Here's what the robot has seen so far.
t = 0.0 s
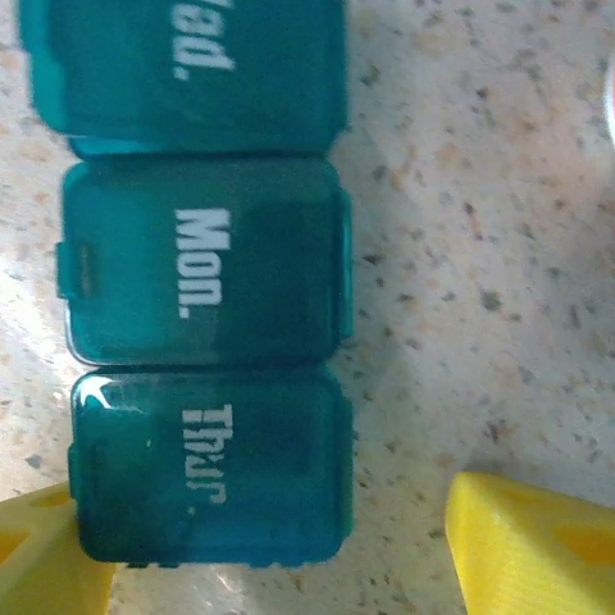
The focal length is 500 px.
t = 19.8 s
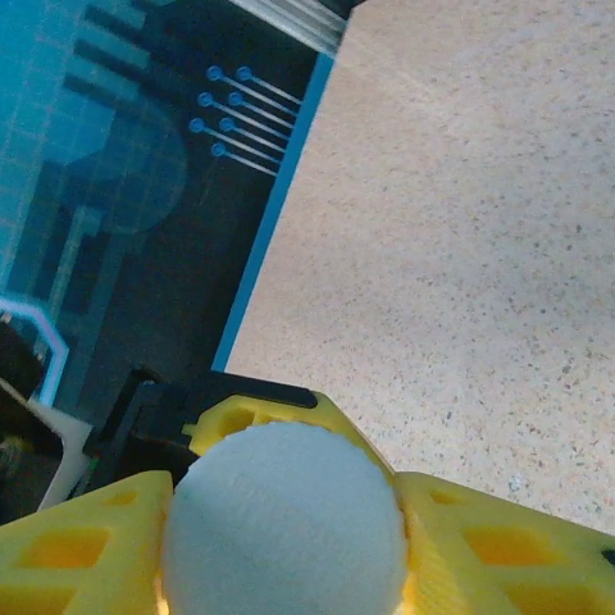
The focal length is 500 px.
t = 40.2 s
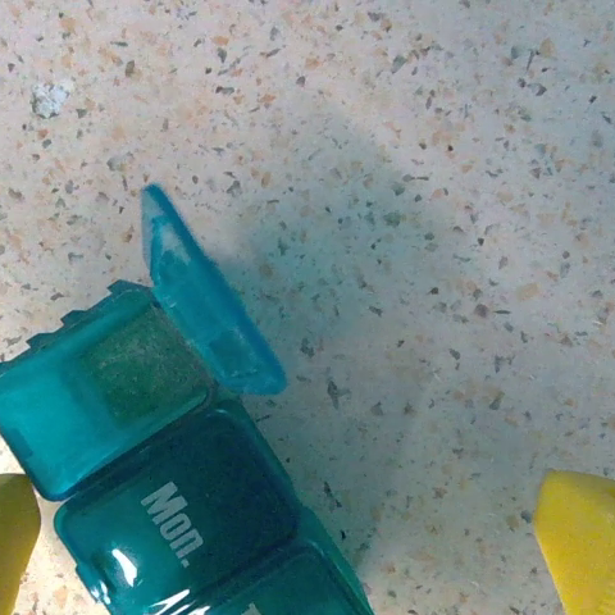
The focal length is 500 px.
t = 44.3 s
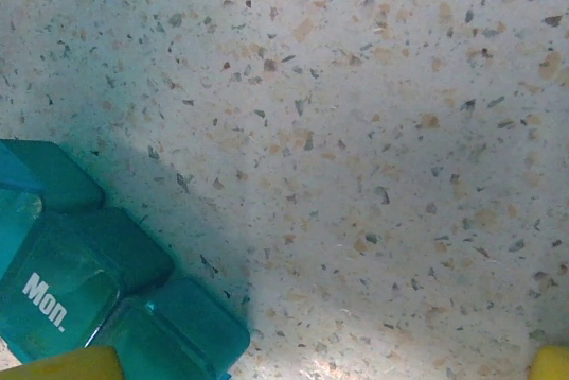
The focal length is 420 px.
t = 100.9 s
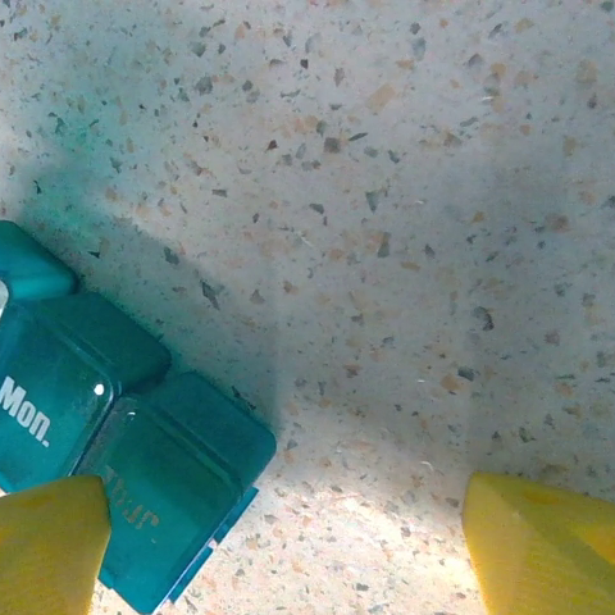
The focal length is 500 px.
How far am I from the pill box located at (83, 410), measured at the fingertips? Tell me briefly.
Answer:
0.041 m, roughly.
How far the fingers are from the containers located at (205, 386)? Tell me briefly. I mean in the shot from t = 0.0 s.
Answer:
About 0.035 m straight-line.
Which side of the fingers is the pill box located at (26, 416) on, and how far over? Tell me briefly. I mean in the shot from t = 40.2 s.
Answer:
Something like 0.046 m left.
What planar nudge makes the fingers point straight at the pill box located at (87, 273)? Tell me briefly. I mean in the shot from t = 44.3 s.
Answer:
Adjust 0.056 m left and 0.017 m up.
